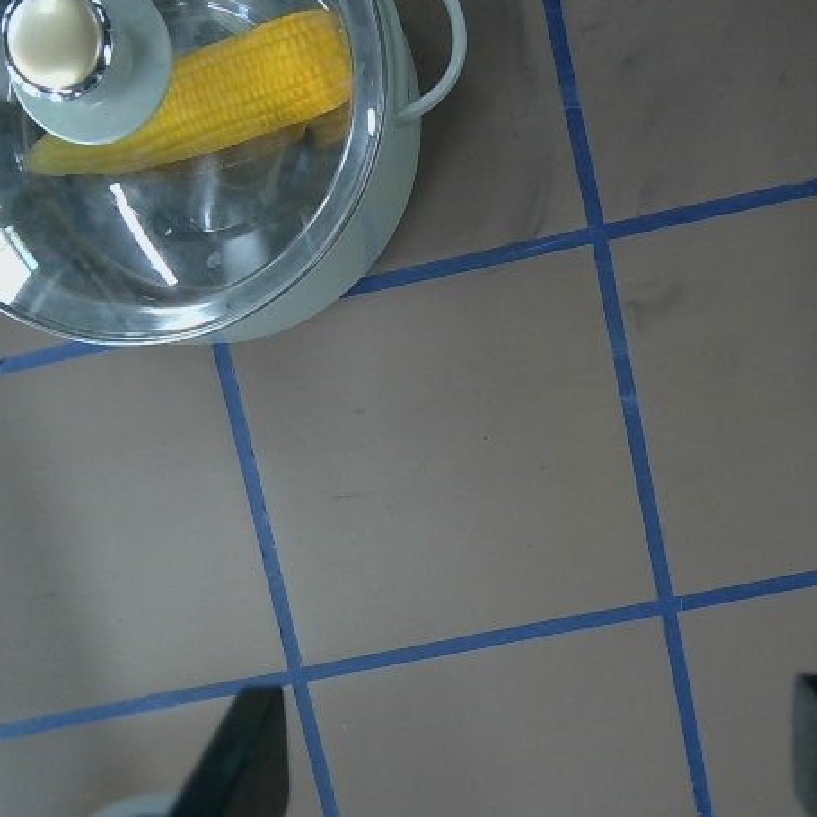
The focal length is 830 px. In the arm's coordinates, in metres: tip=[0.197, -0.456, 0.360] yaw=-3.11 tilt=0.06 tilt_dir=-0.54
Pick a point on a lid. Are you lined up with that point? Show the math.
Lid: pixel (18, 52)
Going straight down, the gripper lands at: (522, 448)
Error right in the image: about -0.189 m
Error up in the image: about 0.179 m
Image right, in the arm's axes = (cos(yaw), sin(yaw)) = (cos(-3.11), sin(-3.11)) = (-1.000, -0.032)
Image up, in the arm's axes = (-sin(yaw), cos(yaw)) = (0.032, -1.000)
Move = error right * image right + error up * image up = -0.189 * (-1.000, -0.032) + 0.179 * (0.032, -1.000) = (0.195, -0.173) m
Target = tip + move = (0.197, -0.456) + (0.195, -0.173) = (0.392, -0.629) m
Length of the move = sqrt(0.195^2 + (-0.173)^2) = 0.261 m
Lined up (within 0.02 m)? 0.261 >= 0.02, so no
